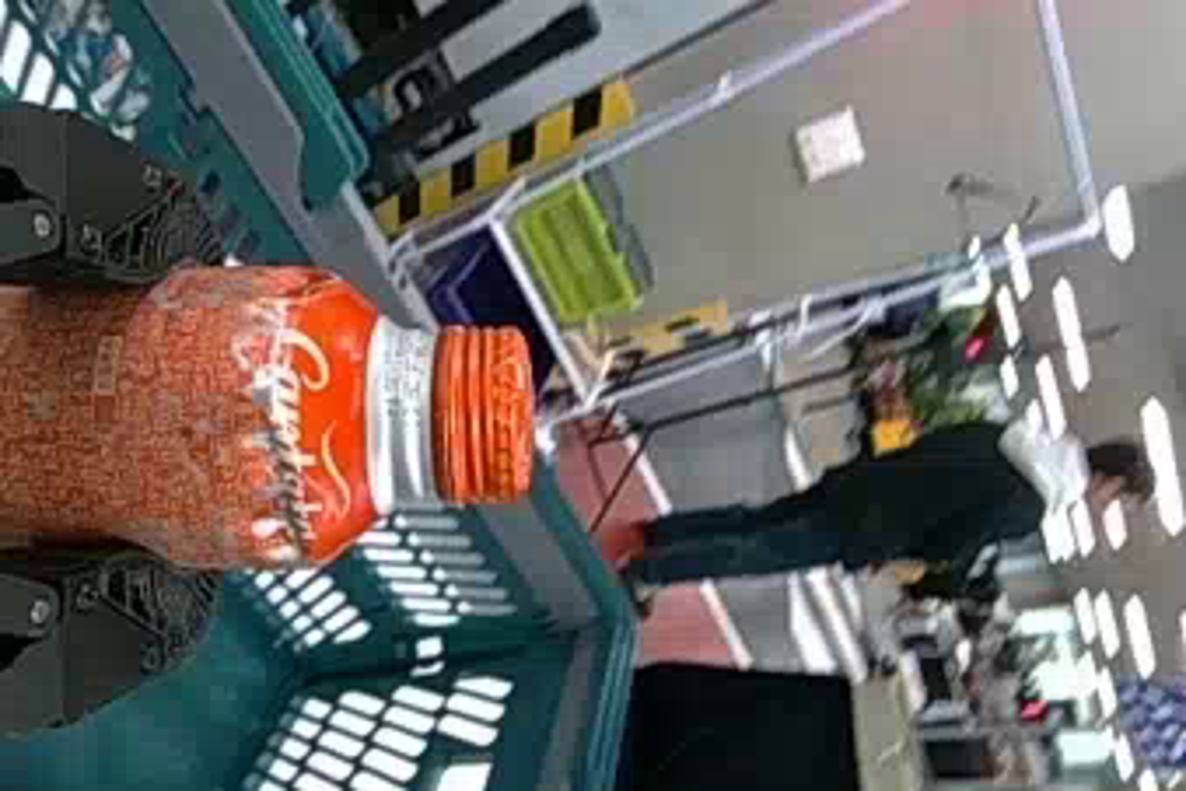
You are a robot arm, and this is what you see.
Scanning the image like a line of Arabic text, which would you come to first, the orange bottle at pixel (204, 418) or the cap at pixel (481, 365)? The cap
A cursor meant for the cap at pixel (481, 365) was placed on the orange bottle at pixel (204, 418) by mistake. Which direction, as seen in this photo, corrects it: right or left? Right
